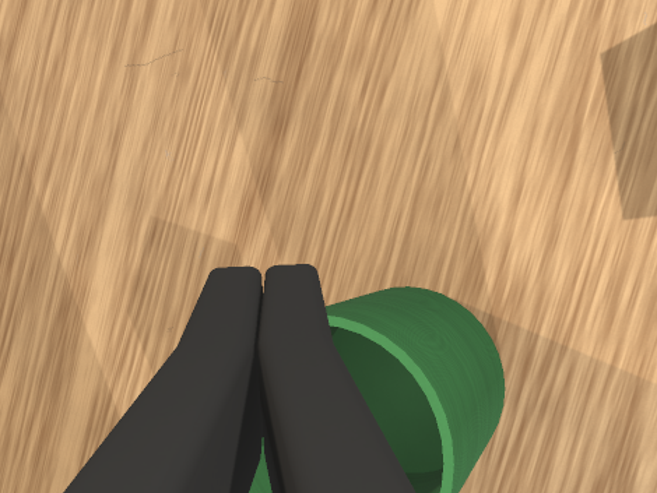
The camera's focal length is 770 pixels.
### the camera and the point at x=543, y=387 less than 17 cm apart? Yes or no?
No

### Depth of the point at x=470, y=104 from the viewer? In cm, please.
31.9 cm or so.

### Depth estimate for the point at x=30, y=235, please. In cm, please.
It's about 40.2 cm away.

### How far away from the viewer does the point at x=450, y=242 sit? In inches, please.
It's 12.8 in away.

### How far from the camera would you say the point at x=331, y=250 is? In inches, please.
Somewhere near 13.5 in.

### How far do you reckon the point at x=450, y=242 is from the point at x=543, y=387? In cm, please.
7.0 cm or so.

